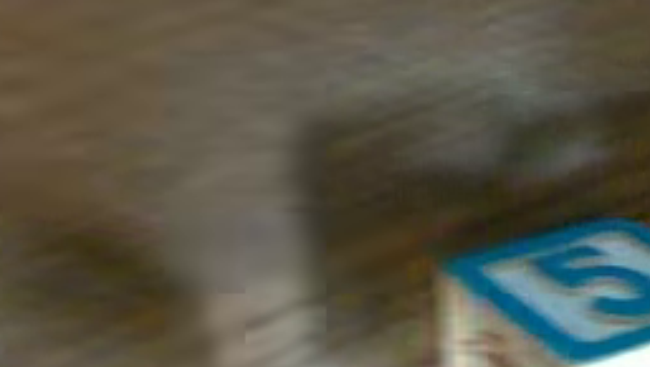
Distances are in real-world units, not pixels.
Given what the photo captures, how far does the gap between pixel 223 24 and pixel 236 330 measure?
0.038 metres

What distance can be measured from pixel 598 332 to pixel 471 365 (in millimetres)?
22

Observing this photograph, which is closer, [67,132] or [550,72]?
[67,132]

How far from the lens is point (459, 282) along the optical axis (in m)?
0.107

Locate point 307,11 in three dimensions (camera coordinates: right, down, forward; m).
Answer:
(-0.002, -0.020, 0.097)

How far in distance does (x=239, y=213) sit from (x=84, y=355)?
0.99 inches

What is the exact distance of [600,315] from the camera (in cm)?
9.4

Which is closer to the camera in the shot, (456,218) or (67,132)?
(67,132)

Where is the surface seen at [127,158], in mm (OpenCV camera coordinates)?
(-23, -3, 94)

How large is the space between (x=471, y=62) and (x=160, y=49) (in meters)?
0.040

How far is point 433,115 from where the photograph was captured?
0.106 meters

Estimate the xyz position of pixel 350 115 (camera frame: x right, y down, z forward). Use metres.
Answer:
(0.003, -0.008, 0.102)

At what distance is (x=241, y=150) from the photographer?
99 mm

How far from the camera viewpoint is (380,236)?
0.109 metres

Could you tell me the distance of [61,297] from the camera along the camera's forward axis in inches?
3.77

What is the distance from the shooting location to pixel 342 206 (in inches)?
4.15

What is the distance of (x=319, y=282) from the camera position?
107 millimetres

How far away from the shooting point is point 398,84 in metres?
0.104

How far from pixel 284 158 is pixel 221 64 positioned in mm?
14

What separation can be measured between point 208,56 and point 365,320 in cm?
4.2
